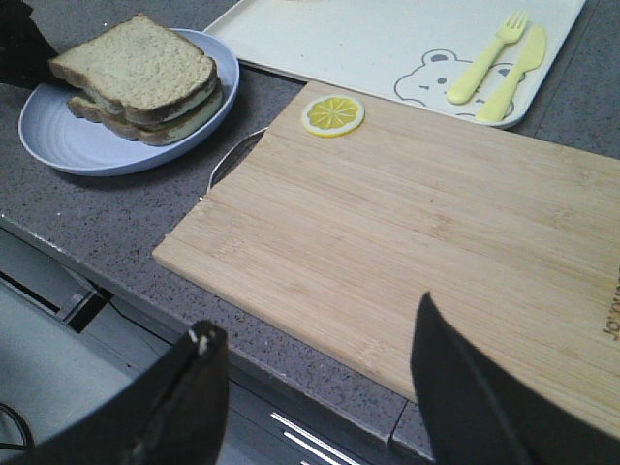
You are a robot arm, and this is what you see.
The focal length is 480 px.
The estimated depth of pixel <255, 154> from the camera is 43 cm.
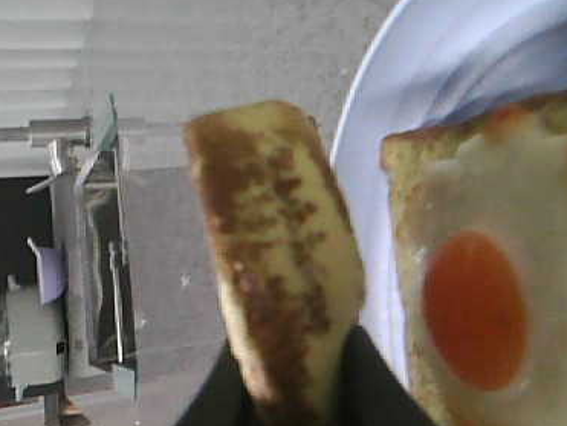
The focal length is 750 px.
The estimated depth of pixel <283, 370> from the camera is 9 cm.
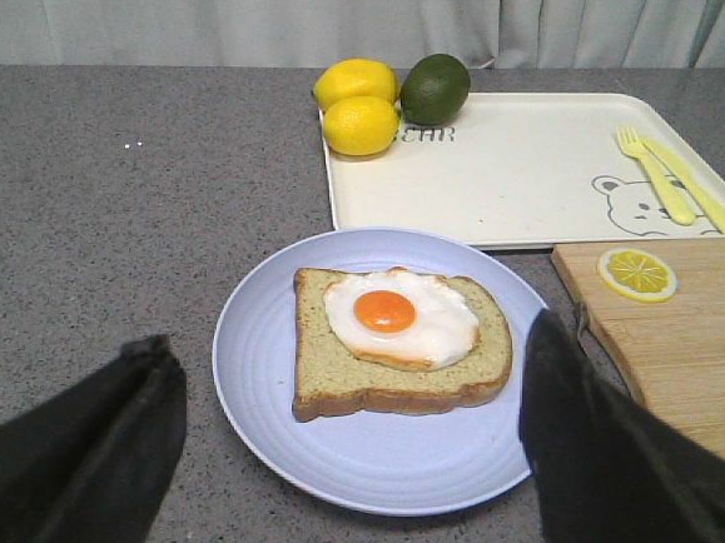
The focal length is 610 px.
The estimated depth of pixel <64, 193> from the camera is 53 cm.
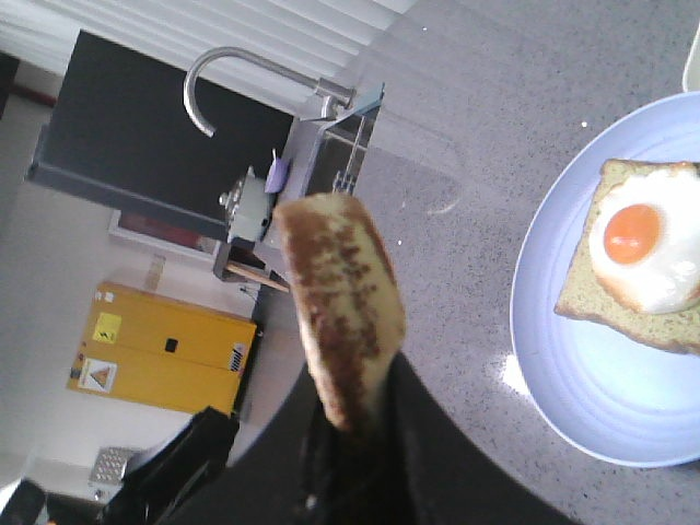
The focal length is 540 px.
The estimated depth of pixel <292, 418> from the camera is 9 cm.
